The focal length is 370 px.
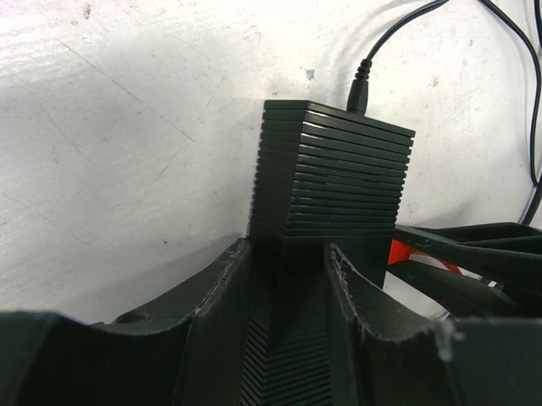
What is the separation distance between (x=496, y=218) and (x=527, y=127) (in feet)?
0.262

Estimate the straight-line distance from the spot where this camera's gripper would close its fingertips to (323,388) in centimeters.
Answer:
7.0

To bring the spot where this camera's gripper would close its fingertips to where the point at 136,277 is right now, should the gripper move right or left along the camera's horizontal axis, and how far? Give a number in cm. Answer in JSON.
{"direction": "left", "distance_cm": 5.6}

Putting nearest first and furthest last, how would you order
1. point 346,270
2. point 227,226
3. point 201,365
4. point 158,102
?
point 201,365 < point 346,270 < point 158,102 < point 227,226

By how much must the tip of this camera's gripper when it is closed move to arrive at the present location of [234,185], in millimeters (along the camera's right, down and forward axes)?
(-22, -26, 2)

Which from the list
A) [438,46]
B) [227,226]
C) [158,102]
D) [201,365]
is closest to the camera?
[201,365]

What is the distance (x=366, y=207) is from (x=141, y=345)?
12.1 cm

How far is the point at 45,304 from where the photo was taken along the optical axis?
12.3cm

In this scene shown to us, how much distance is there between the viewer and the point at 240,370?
0.406ft

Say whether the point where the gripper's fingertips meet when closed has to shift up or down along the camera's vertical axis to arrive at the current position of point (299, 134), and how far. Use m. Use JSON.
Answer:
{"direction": "up", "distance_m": 0.044}

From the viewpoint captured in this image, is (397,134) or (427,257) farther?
(427,257)

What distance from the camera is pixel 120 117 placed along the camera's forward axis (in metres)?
0.124

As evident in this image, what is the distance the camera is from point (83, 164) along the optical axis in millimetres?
121

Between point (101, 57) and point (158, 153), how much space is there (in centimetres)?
3.4

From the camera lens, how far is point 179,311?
7.9cm

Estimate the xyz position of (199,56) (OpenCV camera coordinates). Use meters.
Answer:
(-0.025, -0.052, 0.133)

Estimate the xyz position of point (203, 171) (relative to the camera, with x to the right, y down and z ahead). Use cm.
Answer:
(-2.5, -1.2, 14.3)

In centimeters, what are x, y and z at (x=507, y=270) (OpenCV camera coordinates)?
(10.7, 3.0, 15.5)

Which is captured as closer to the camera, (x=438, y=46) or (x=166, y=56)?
(x=166, y=56)

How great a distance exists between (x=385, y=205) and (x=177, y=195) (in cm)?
9.0

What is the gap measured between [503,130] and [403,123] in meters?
0.120

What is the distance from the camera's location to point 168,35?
0.416 feet

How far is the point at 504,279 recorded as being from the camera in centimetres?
15.6

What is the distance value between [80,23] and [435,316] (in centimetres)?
26.9

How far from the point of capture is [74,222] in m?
0.123

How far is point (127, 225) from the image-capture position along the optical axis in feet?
0.432
